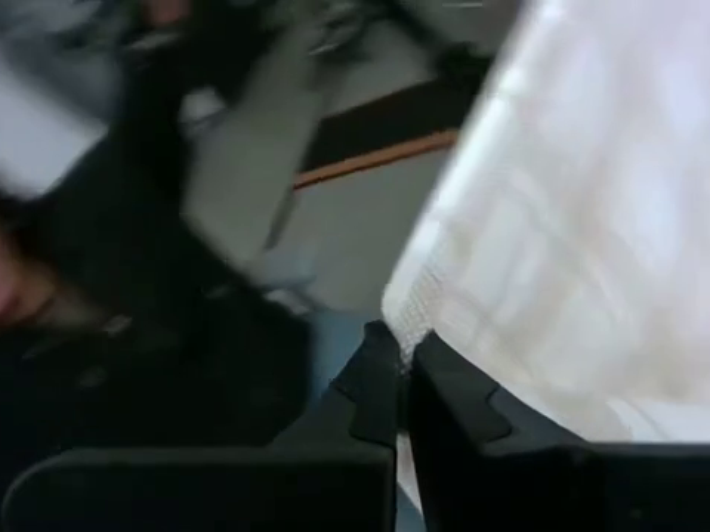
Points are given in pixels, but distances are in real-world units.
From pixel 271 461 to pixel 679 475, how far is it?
31mm

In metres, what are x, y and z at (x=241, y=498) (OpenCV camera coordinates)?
(-0.009, 0.018, 0.037)

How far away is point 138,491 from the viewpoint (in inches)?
1.43

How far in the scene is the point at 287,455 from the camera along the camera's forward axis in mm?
36

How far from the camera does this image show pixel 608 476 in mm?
36

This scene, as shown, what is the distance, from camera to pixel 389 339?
95 millimetres

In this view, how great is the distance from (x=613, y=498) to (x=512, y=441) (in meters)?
0.021

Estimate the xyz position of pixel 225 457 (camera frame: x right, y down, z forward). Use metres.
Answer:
(-0.010, 0.014, 0.036)

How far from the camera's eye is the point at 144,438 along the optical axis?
45.9 cm

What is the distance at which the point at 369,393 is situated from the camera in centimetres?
7.1

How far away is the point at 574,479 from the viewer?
0.037 m

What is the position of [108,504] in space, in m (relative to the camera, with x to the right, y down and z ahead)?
(-0.019, 0.018, 0.037)

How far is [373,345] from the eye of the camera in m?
0.093

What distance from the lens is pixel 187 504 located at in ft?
0.121
